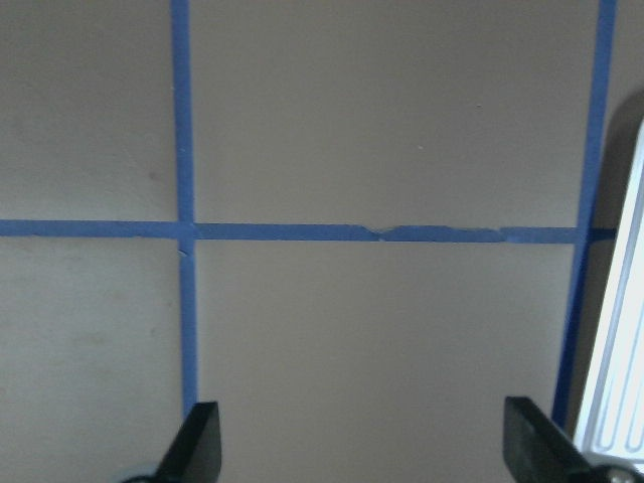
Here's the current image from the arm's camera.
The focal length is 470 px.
A string stretched from the spot at x=61, y=211 to the spot at x=261, y=43 would measure 15.2 centimetres.
A string stretched from the spot at x=25, y=32 to the spot at x=419, y=217 would measure 24.5 centimetres.
A string stretched from the spot at x=602, y=372 to the spot at x=428, y=124 would measure 19.4 centimetres.
Along the camera's viewing axis, the spot at x=25, y=32 is 25.7 centimetres out.
In this image, the depth of the spot at x=61, y=211 is roughly 27.6 centimetres.
From the viewpoint of this photo, the spot at x=419, y=217 is 28.0 centimetres away.
Measured from the camera, the spot at x=602, y=372 is 29.8 centimetres away.
